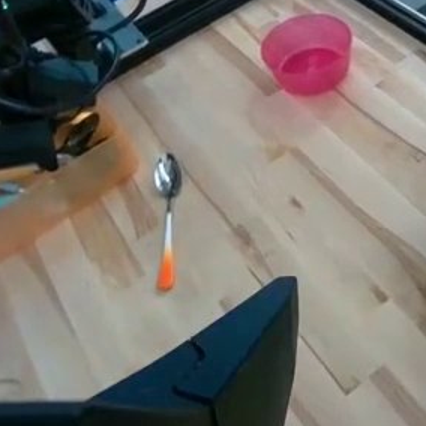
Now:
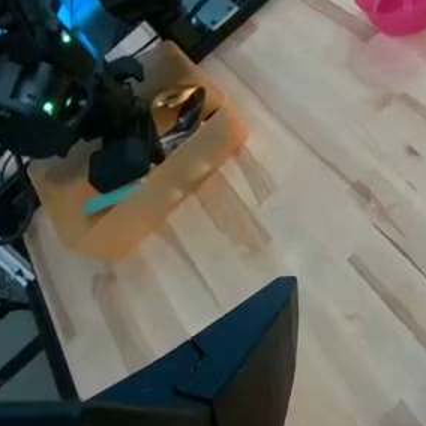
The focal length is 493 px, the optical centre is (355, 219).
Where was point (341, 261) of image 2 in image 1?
[212, 303]
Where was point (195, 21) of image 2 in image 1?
[101, 47]
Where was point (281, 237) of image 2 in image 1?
[154, 274]
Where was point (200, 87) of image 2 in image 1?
[94, 113]
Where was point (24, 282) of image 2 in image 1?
out of view
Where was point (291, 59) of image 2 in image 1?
[193, 99]
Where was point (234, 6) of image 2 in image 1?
[144, 40]
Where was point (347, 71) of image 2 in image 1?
[245, 119]
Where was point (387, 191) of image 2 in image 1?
[267, 238]
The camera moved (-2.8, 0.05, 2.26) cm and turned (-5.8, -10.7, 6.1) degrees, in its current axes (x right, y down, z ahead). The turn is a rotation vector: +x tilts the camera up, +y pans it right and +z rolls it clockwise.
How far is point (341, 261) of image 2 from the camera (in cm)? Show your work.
Match in image 1: (212, 303)
Lens distortion: small
With the camera's turn undone = (212, 303) rotated by (5.8, 10.7, -6.1) degrees = (315, 260)
Shift in x = 315 - 341 = -26 px
Pixels from centre = 315 - 355 = -40 px
Depth = (focal length * move right - pixels from centre * move ahead) / shift = (493 * (-2.8) - (-40) * 2.26) / (-26) = (-1380.4 - (-90.4)) / (-26) = -1290 / (-26) = 49.6 cm
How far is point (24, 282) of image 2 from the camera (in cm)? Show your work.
Match in image 1: out of view, so can't triangulate
Estimated depth ~ 63.7 cm
